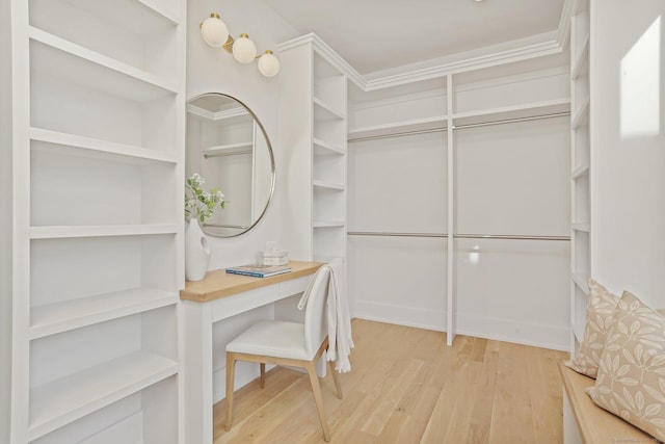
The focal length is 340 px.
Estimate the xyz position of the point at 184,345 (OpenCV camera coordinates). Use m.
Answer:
(-0.65, 0.54, 1.51)

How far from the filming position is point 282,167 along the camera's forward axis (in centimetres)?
251

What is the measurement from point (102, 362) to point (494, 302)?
2893 mm

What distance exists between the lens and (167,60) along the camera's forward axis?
151 cm

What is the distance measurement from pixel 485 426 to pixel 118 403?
177 cm

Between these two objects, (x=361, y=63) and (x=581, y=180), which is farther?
(x=361, y=63)

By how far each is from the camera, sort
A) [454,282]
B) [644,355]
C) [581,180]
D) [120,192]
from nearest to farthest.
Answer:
[644,355] < [120,192] < [581,180] < [454,282]

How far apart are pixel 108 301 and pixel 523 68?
125 inches

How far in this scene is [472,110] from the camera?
3070mm

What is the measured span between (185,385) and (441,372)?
5.46 ft

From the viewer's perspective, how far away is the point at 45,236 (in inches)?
42.9

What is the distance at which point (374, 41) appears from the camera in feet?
9.09

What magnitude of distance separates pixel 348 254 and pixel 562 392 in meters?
2.15

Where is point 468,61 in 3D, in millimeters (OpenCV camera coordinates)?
(1074, -1268, 2713)

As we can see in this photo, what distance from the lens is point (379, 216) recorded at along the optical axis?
3531mm

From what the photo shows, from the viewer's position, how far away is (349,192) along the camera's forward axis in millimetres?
3688

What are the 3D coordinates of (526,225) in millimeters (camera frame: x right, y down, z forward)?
(1646, 26, 2908)

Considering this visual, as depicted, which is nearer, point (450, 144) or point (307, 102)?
point (307, 102)

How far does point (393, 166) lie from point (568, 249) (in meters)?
1.66

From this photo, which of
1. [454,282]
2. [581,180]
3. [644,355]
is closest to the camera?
[644,355]

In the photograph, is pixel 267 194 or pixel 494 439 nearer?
pixel 494 439

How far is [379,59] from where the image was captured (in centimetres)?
310

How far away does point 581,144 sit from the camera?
2.07 metres
